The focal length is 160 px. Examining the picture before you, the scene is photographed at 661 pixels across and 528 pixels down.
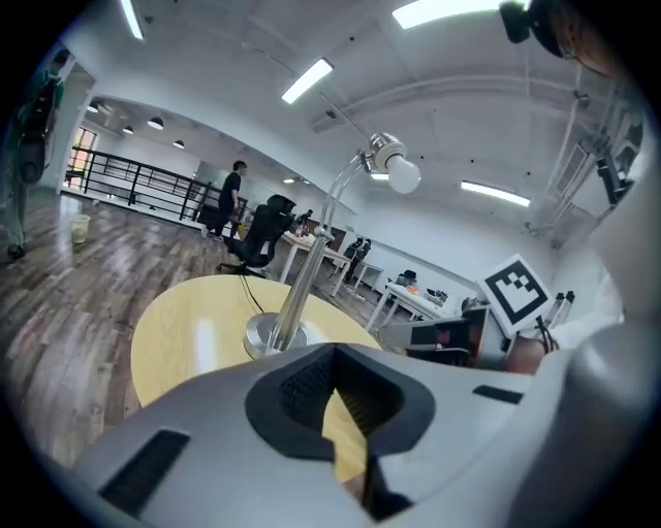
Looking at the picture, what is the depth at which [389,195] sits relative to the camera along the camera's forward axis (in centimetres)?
467.9

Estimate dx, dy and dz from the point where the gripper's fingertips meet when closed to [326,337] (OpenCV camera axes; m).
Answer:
(-0.026, 0.144, 0.295)

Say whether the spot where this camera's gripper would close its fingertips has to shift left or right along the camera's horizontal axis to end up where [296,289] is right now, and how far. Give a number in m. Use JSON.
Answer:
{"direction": "left", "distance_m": 0.072}

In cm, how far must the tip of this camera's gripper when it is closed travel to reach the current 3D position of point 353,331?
41.9

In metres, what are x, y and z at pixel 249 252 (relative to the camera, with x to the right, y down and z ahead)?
(-0.888, -0.148, 1.533)

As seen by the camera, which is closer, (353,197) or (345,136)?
(345,136)

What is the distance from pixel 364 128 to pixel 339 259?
2950 millimetres

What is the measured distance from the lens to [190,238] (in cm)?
214.0

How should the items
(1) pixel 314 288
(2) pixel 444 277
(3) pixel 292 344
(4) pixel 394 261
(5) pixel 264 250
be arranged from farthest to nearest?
1. (4) pixel 394 261
2. (2) pixel 444 277
3. (1) pixel 314 288
4. (5) pixel 264 250
5. (3) pixel 292 344

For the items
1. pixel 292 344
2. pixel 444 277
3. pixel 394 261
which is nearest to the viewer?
pixel 292 344

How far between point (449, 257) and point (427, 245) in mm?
658

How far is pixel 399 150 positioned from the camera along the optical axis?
0.20 meters

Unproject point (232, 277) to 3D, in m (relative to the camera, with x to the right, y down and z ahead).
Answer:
(-0.342, 0.041, 0.478)

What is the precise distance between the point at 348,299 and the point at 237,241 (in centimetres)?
220.7

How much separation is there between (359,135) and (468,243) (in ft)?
11.96

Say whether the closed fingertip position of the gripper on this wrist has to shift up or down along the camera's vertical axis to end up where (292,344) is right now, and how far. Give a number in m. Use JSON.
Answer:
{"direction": "down", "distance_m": 0.106}

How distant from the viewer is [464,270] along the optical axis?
306.6cm

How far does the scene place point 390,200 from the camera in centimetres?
463.6

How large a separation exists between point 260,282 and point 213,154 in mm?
6231

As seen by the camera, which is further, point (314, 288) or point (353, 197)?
point (353, 197)

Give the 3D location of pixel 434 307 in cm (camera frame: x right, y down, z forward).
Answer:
(105.2, 43.7, 143.3)

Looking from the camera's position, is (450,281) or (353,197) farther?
(353,197)

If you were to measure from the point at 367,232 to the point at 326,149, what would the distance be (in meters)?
2.83

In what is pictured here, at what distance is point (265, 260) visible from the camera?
1712mm

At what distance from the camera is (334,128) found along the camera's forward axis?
3.04m

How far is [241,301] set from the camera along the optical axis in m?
0.39

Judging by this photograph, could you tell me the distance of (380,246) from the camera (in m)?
4.69
